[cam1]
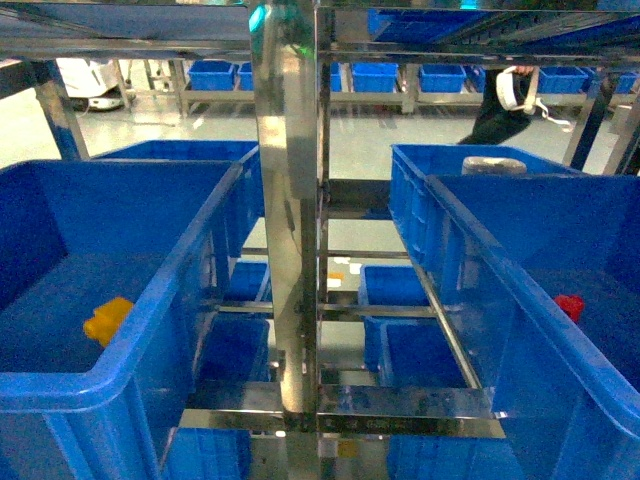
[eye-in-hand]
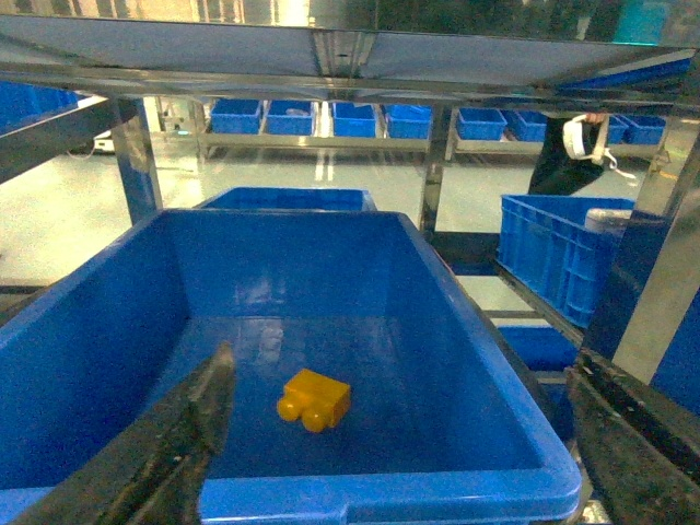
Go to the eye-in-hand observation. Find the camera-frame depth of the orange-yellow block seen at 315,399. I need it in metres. around 0.465 m
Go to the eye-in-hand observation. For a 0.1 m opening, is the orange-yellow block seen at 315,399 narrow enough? yep
